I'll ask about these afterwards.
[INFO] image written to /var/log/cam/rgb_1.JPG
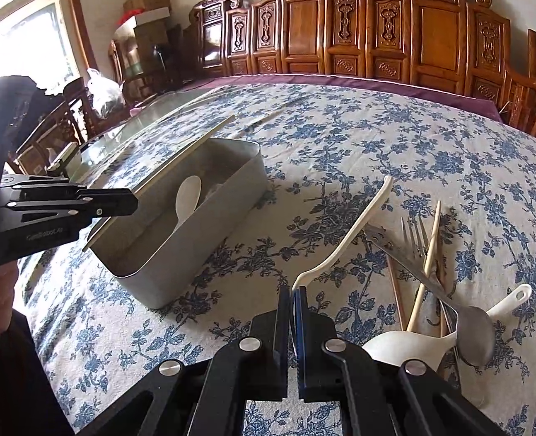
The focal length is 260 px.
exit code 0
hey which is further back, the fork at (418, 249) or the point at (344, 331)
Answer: Of the fork at (418, 249) and the point at (344, 331), the camera is farther from the fork at (418, 249).
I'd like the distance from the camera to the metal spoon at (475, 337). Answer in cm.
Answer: Relative to the camera, the metal spoon at (475, 337) sits at a depth of 12.5cm.
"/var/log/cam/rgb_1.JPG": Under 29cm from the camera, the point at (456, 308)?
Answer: yes
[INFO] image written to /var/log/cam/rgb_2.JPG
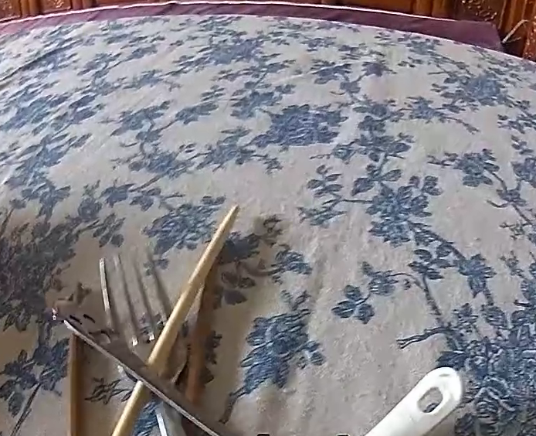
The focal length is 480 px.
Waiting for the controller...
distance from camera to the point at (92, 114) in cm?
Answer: Measured from the camera, the point at (92, 114) is 34.7cm away.
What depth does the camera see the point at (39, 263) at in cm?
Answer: Judging by eye, the point at (39, 263) is 21.7cm from the camera.
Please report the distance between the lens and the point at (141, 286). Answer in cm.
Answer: From where the picture was taken, the point at (141, 286) is about 20.1cm away.
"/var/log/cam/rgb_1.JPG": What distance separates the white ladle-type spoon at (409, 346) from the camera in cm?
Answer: From where the picture was taken, the white ladle-type spoon at (409, 346) is about 12.8cm away.
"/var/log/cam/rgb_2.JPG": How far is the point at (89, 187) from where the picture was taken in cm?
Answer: The camera is separated from the point at (89, 187) by 26.5cm.
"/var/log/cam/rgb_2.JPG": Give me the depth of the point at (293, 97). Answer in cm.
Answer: The point at (293, 97) sits 34.8cm from the camera.
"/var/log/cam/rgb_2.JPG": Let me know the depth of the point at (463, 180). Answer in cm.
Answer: Seen from the camera, the point at (463, 180) lies at a depth of 26.4cm.
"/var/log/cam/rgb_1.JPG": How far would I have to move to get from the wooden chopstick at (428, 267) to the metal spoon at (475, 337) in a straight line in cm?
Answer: From the wooden chopstick at (428, 267) to the metal spoon at (475, 337) it is 7.5cm.
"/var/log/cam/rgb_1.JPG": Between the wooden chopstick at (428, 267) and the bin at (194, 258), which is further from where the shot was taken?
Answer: Ranking the bin at (194, 258) and the wooden chopstick at (428, 267) by depth, the farther comes out as the bin.
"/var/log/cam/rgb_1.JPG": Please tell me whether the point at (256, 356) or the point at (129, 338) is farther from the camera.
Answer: Seen from the camera, of the point at (256, 356) and the point at (129, 338) the further one is the point at (129, 338).
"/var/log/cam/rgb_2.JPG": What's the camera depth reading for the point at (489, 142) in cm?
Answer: The z-distance from the camera to the point at (489, 142) is 30.5cm.
